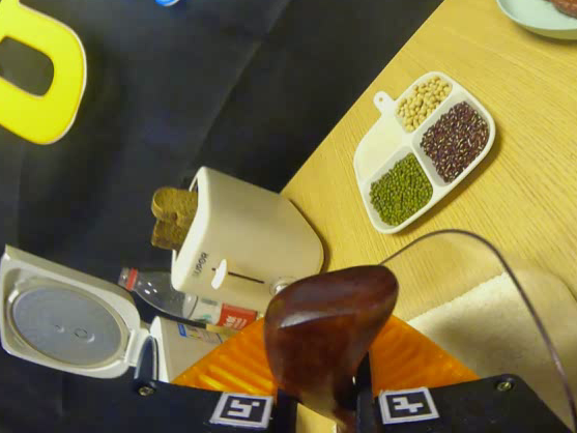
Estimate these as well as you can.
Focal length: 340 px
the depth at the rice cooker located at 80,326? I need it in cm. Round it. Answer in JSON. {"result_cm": 44}
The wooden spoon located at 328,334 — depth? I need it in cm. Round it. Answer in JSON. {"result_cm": 8}
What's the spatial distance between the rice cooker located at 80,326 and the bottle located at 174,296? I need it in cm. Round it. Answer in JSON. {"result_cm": 22}
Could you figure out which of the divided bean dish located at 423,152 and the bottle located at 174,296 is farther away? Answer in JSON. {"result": "bottle"}
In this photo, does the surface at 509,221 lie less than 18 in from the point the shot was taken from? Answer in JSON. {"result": true}
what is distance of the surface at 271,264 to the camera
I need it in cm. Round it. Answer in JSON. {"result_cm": 36}
